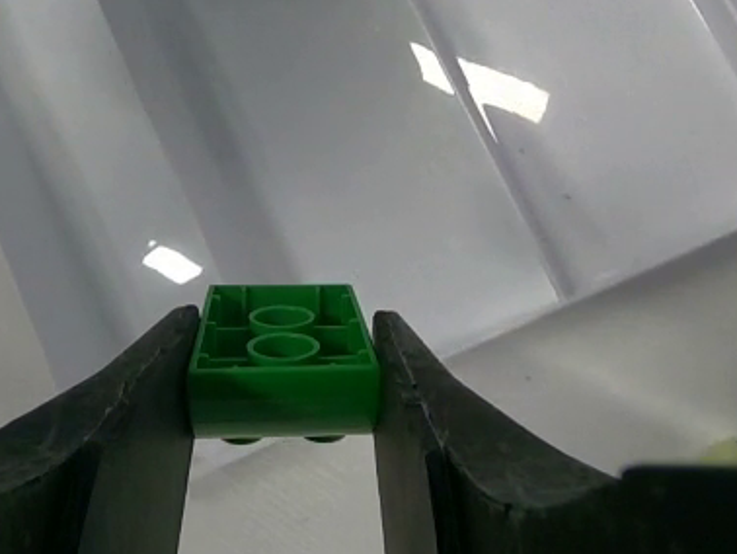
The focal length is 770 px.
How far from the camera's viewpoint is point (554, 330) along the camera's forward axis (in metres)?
0.278

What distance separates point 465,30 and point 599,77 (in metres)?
0.050

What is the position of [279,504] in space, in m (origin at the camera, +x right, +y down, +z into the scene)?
(-0.036, 0.092, 0.313)

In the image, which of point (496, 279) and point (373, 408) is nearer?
point (373, 408)

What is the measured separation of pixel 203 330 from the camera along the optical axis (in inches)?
5.48

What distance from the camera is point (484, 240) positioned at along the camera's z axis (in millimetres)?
279

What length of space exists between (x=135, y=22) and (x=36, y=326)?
0.128 metres

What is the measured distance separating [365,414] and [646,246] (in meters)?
0.166

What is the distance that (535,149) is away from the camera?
0.271m

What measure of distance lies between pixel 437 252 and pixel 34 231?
17.0cm

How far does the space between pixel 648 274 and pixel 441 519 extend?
0.721ft

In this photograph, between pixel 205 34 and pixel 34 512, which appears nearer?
pixel 34 512

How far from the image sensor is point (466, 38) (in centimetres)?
27.6

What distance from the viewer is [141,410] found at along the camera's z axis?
9.7 centimetres

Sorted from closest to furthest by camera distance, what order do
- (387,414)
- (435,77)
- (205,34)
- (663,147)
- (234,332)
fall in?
(387,414), (234,332), (663,147), (435,77), (205,34)

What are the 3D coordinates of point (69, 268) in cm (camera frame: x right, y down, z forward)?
(-13.0, -0.4, 32.4)

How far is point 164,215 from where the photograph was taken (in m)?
0.317

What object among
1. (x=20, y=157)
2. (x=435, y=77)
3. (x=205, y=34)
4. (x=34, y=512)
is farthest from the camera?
(x=20, y=157)

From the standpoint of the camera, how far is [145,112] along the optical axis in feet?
1.042

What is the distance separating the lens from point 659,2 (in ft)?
0.842

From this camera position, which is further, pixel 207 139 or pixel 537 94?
pixel 207 139

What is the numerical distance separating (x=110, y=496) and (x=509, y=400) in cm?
21.7

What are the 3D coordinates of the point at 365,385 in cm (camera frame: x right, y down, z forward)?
(-0.1, 1.8, 12.9)
